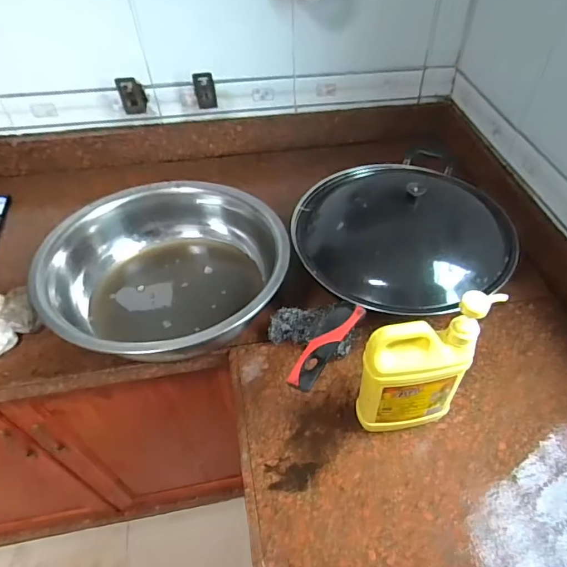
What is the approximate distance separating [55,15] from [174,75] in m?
0.211

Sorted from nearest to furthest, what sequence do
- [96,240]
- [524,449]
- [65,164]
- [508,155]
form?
[524,449] < [96,240] < [508,155] < [65,164]

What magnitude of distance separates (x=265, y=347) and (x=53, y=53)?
0.705m

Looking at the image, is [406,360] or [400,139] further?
[400,139]

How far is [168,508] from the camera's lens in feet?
3.895

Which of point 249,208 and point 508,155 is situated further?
point 508,155

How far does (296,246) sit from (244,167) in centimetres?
38.7

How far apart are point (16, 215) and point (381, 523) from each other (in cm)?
92.3

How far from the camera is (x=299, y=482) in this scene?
543 mm

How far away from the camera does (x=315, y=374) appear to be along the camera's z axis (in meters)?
0.510

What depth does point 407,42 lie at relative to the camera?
999mm

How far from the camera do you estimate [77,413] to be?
82.6 centimetres

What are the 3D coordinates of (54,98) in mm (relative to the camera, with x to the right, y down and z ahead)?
(-455, -361, 1004)

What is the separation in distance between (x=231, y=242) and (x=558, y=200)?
55.8cm

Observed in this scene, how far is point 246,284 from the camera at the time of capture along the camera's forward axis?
76.9cm

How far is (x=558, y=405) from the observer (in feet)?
1.962

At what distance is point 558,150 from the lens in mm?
725

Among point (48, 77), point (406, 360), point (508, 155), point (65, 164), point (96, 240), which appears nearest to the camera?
point (406, 360)

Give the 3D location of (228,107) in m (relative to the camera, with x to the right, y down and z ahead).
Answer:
(-0.114, -0.376, 1.050)

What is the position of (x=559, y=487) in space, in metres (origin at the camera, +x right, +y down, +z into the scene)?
(0.359, 0.265, 0.507)

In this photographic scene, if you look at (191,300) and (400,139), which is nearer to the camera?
(191,300)

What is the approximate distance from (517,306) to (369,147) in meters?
0.580

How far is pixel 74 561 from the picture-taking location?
3.778ft
